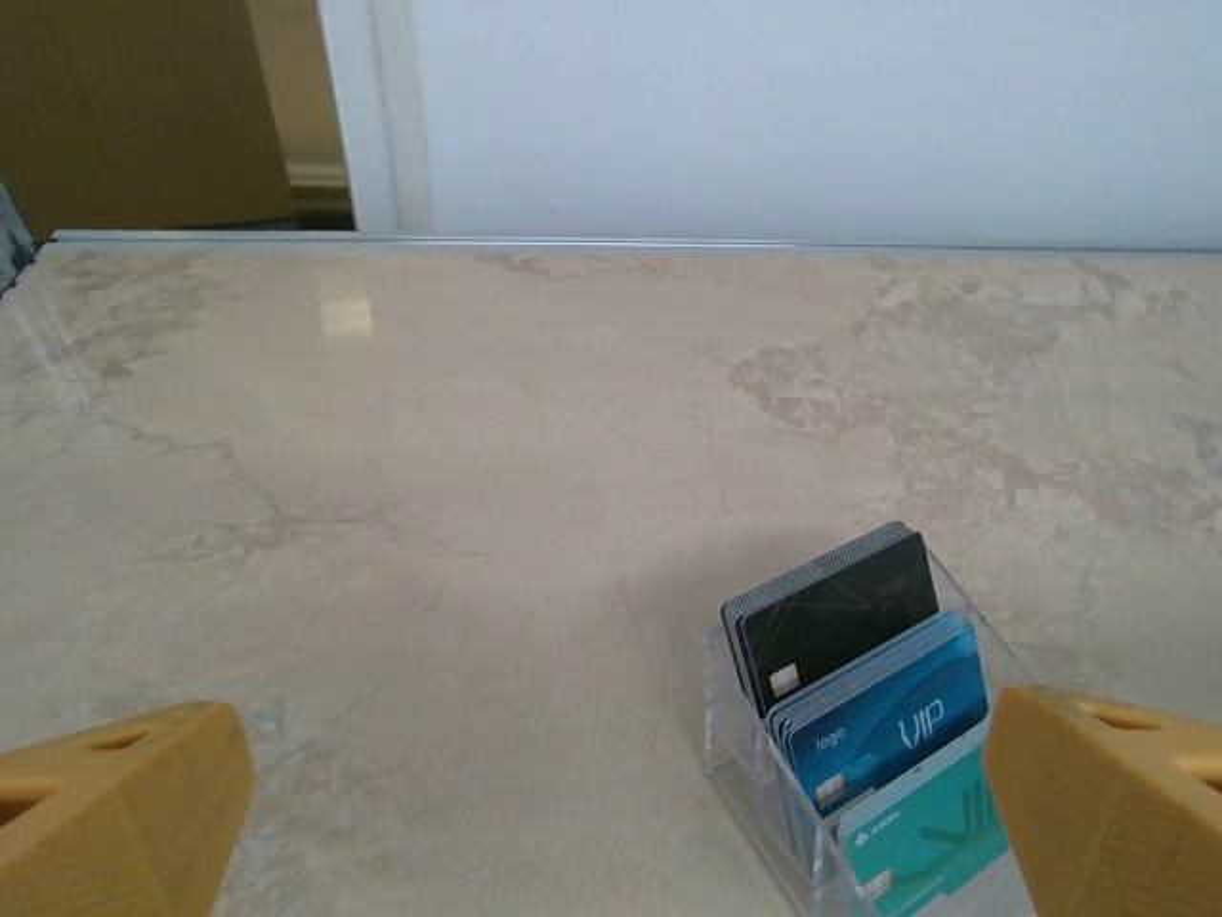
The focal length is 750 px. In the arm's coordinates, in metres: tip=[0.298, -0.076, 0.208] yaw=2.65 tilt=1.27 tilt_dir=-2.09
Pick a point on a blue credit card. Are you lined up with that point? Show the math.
Blue credit card: pixel (875, 717)
Where the gripper would land, going straight down: below the image
Error right in the image ≈ 0.101 m
Error up in the image ≈ 0.076 m
Image right, in the arm's axes = (cos(yaw), sin(yaw)) = (cos(2.65), sin(2.65)) = (-0.882, 0.472)
Image up, in the arm's axes = (-sin(yaw), cos(yaw)) = (-0.472, -0.882)
Move = error right × image right + error up × image up = 0.101 × (-0.882, 0.472) + 0.076 × (-0.472, -0.882) = (-0.125, -0.019) m
Target = tip + move = (0.298, -0.076) + (-0.125, -0.019) = (0.173, -0.095) m
Distance to move = √((-0.125)² + (-0.019)²) = 0.126 m
Lined up (within 0.02 m)? 0.126 ≥ 0.02, so no
